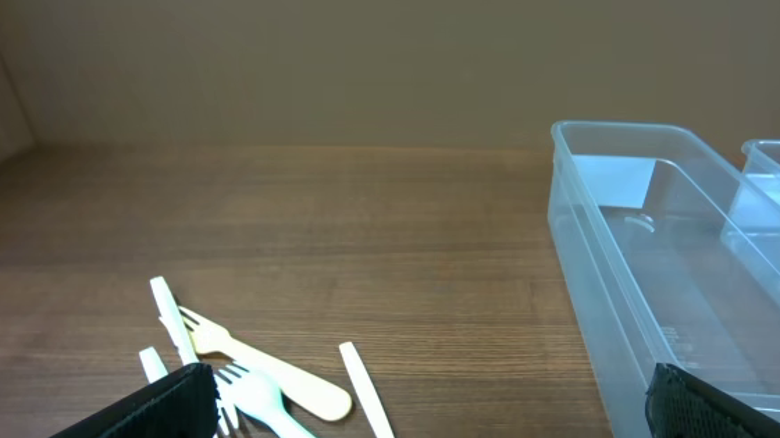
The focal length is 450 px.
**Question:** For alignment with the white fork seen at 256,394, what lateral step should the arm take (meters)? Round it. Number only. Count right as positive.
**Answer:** -0.11

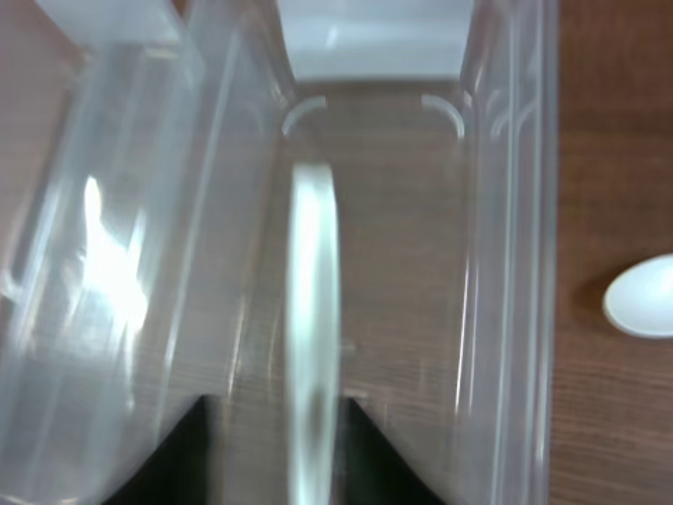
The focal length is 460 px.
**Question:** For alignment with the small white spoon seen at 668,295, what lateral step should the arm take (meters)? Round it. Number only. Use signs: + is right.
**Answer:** +0.17

